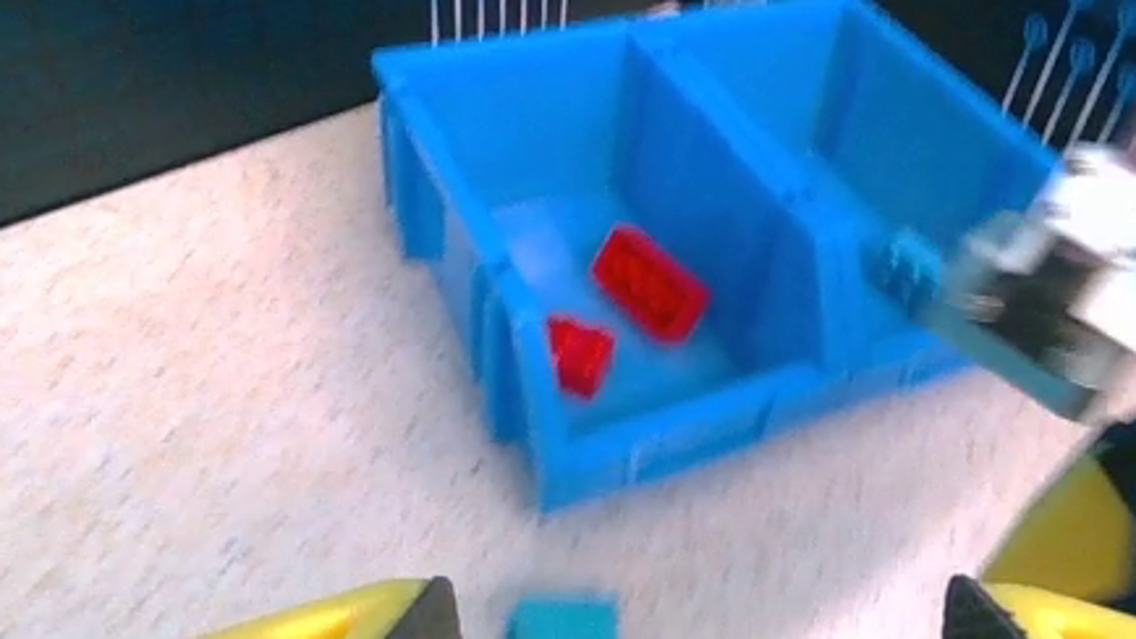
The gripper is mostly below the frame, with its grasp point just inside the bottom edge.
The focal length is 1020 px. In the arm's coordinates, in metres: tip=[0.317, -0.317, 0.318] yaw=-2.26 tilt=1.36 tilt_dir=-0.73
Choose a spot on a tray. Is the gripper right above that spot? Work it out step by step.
Tray: at (663, 433)
Going straight down, the gripper lands: below the image
Gap right in the image: about 0.026 m
Gap up in the image: about 0.239 m
Image right, in the arm's axes = (cos(yaw), sin(yaw)) = (cos(-2.26), sin(-2.26)) = (-0.636, -0.772)
Image up, in the arm's axes = (-sin(yaw), cos(yaw)) = (0.772, -0.636)
Move = gap right * image right + gap up * image up = 0.026 * (-0.636, -0.772) + 0.239 * (0.772, -0.636) = (0.168, -0.172) m
New position = tip + move = (0.317, -0.317) + (0.168, -0.172) = (0.485, -0.489) m
Distance to move = sqrt(0.168^2 + (-0.172)^2) = 0.240 m
Lined up (within 0.02 m)? 0.240 >= 0.02, so no
